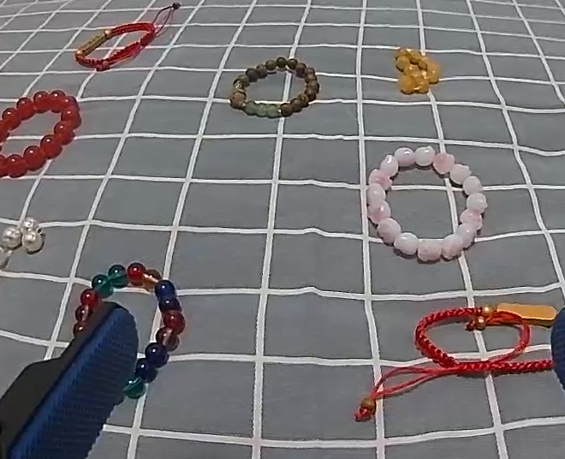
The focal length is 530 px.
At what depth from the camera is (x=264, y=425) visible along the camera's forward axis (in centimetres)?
20.6

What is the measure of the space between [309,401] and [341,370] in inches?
0.78

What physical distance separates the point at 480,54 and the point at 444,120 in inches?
3.93

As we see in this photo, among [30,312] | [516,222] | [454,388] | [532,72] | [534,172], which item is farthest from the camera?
[532,72]

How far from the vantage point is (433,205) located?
0.285 m

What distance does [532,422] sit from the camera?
0.638 feet

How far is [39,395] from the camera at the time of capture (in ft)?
0.264

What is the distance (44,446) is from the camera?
7.4 cm

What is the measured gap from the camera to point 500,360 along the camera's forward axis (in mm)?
215

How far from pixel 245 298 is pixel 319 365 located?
0.159 feet

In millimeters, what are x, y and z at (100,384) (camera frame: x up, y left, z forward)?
(-31, 36, 98)

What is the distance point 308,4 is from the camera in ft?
1.462

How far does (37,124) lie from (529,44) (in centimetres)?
39.4

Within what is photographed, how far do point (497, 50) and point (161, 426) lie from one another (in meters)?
0.365

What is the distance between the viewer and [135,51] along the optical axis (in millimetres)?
395

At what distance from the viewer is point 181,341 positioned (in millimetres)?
233

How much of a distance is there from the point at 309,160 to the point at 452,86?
0.130m

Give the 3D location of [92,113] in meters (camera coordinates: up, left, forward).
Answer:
(0.077, 0.134, 0.345)

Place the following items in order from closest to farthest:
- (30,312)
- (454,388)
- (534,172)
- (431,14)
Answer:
(454,388) < (30,312) < (534,172) < (431,14)

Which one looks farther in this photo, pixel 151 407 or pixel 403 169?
pixel 403 169

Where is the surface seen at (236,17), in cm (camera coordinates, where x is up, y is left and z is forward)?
(18.1, 4.3, 42.9)

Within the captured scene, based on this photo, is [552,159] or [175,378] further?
[552,159]

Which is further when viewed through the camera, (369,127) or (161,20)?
(161,20)
